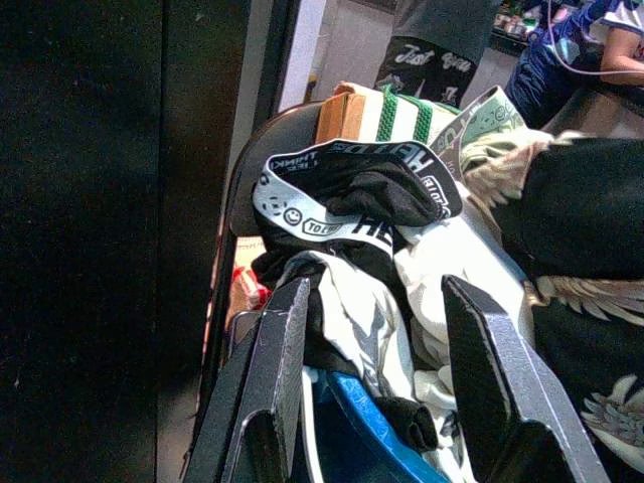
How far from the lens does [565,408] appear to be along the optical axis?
0.223 ft

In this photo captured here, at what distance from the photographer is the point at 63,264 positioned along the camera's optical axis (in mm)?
207

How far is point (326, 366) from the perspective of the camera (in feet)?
0.787

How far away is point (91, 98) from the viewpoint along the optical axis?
182 millimetres

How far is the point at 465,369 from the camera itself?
9.1 cm

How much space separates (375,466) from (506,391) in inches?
6.96

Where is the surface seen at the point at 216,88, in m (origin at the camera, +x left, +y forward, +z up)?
(0.080, 0.302, 0.112)

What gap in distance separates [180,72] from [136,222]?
0.095m

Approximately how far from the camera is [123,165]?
223 mm

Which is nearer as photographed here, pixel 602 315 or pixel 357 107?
pixel 602 315

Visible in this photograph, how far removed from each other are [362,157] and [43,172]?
0.205 meters

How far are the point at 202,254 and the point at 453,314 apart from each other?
329 mm

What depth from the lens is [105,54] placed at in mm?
180

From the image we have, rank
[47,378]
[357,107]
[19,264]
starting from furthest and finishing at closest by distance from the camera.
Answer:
[357,107] > [47,378] > [19,264]

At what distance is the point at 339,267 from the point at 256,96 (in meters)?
0.775

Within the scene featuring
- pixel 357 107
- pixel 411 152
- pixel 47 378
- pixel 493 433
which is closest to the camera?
pixel 493 433

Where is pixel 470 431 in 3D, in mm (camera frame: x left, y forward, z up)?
(-31, 87, -41)

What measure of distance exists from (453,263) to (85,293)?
225 millimetres

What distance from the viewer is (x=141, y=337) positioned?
0.331 metres

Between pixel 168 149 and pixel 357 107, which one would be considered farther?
pixel 357 107

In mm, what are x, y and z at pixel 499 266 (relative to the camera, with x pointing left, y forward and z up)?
(-119, 283, -18)

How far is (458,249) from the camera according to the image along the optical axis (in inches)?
10.99

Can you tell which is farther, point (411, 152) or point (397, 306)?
point (411, 152)
